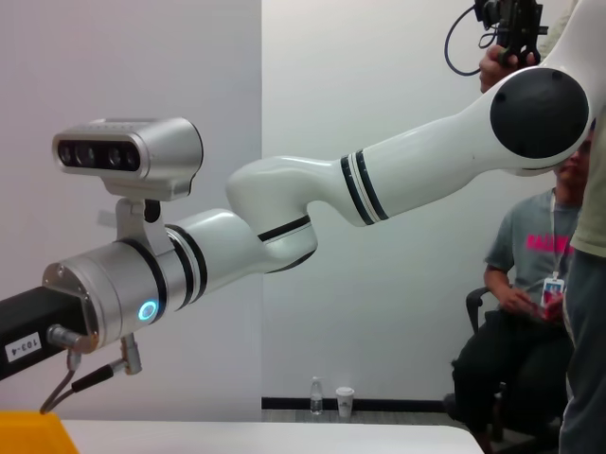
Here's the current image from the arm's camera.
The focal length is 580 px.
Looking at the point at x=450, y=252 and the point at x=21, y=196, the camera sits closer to the point at x=21, y=196.
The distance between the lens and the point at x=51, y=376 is 77.2 cm.
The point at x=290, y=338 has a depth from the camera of 270.6 cm.
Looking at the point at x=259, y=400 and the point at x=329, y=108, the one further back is the point at x=329, y=108.
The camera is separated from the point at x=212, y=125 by 75.4 cm.
